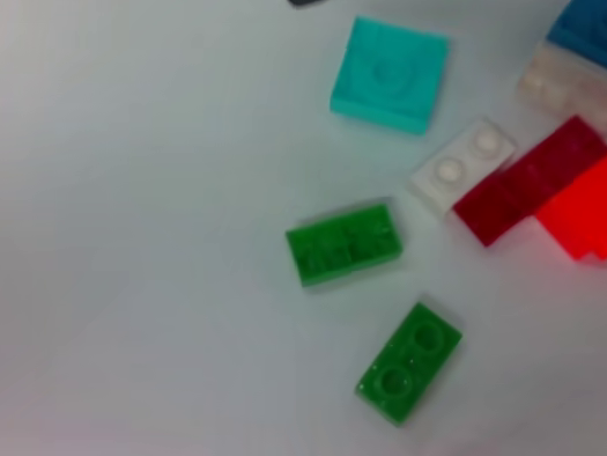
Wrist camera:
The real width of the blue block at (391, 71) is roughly 31 millimetres.
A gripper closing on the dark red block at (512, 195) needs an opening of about 15 millimetres.
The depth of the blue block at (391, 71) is 228 millimetres.
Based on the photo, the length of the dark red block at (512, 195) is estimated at 48 millimetres.
